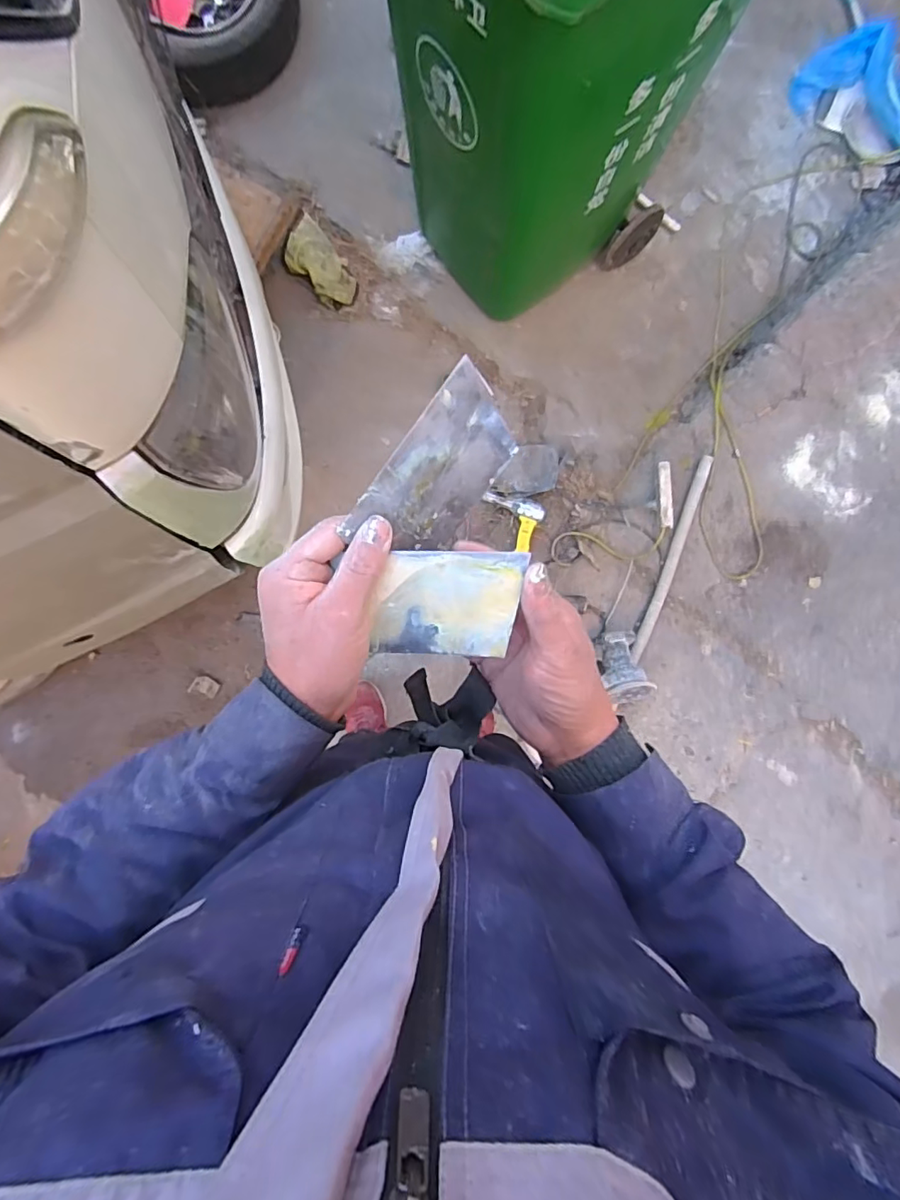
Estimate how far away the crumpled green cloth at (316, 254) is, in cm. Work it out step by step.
Edge pixels: (291, 229), (350, 306)
Actual span ≈ 27.5 cm
Apparent span = sqrt((350 - 291)^2 + (306 - 229)^2) = 97 px
Focal length ≈ 550 px
Distance = focal length * actual span / apparent span = 550 * 27.5 / 97 = 155.9 cm
